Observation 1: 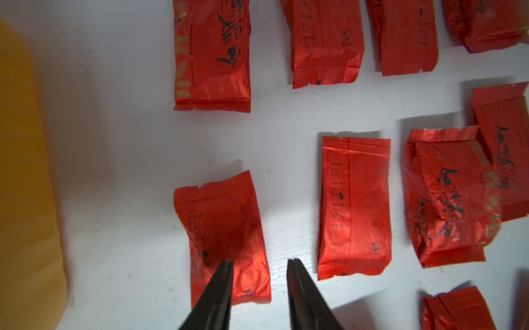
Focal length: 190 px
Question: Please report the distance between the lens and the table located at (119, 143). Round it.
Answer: 0.14m

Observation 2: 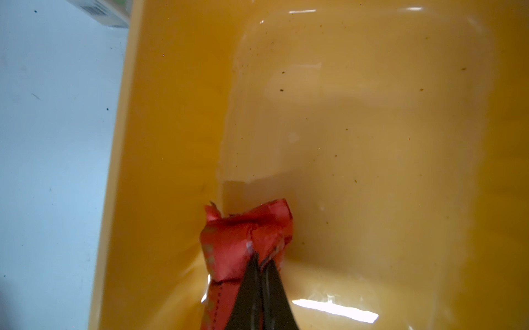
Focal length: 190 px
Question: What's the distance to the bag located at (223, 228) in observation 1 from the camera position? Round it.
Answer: 0.12m

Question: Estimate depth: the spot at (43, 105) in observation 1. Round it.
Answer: 0.13m

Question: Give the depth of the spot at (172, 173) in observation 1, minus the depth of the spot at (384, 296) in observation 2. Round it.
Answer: 0.04m

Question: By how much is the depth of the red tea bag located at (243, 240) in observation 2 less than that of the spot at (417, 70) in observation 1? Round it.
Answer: 0.06m

